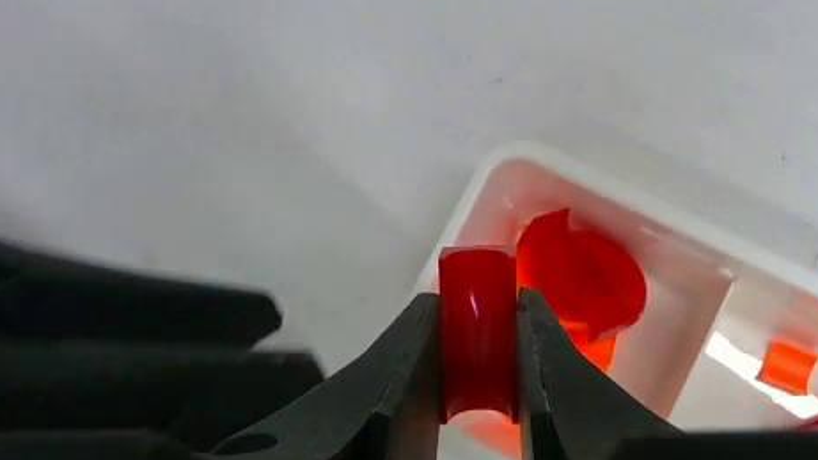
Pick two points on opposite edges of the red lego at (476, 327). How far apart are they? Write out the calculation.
Actual size ≈ 3.1 cm
Edges: (476, 247), (478, 409)
Size in the image = √((478 - 476)² + (409 - 247)²) = 162 px
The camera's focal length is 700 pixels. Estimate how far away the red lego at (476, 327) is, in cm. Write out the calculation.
Distance from the camera = focal length · actual size / size in the image = 700 · 3.1 / 162 = 13.4 cm
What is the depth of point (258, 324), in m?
0.216
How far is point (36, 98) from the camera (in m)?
0.328
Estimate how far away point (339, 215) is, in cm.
29.7
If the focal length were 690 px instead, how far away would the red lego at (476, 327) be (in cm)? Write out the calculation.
Distance from the camera = focal length · actual size / size in the image = 690 · 3.1 / 162 = 13.2 cm
